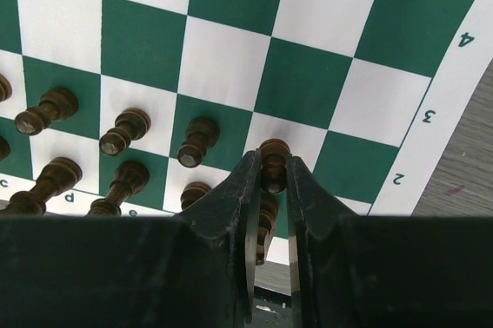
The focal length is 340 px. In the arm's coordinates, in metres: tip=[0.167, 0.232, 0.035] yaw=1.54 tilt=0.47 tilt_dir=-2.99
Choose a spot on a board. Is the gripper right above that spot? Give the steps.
Board: at (335, 35)
Spot straight below the gripper: (273, 162)
Gap right in the picture ≈ 0.024 m
Gap up in the picture ≈ 0.053 m
Picture right, in the arm's axes = (cos(yaw), sin(yaw)) = (cos(1.54), sin(1.54)) = (0.031, 1.000)
Picture up, in the arm's axes = (-sin(yaw), cos(yaw)) = (-1.000, 0.031)
Move = gap right * picture right + gap up * picture up = 0.024 * (0.031, 1.000) + 0.053 * (-1.000, 0.031) = (-0.052, 0.026) m
Goal = tip + move = (0.167, 0.232) + (-0.052, 0.026) = (0.115, 0.258) m
Distance to move = sqrt((-0.052)^2 + 0.026^2) = 0.058 m
Lined up (within 0.02 m)? 0.058 >= 0.02, so no
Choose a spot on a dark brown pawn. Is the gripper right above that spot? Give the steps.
Dark brown pawn: at (58, 104)
Spot straight below the gripper: (273, 162)
Gap right in the picture ≈ -0.101 m
Gap up in the picture ≈ 0.020 m
Picture right, in the arm's axes = (cos(yaw), sin(yaw)) = (cos(1.54), sin(1.54)) = (0.031, 1.000)
Picture up, in the arm's axes = (-sin(yaw), cos(yaw)) = (-1.000, 0.031)
Move = gap right * picture right + gap up * picture up = -0.101 * (0.031, 1.000) + 0.020 * (-1.000, 0.031) = (-0.023, -0.100) m
Goal = tip + move = (0.167, 0.232) + (-0.023, -0.100) = (0.144, 0.132) m
Distance to move = sqrt((-0.023)^2 + (-0.100)^2) = 0.103 m
Lined up (within 0.02 m)? 0.103 >= 0.02, so no
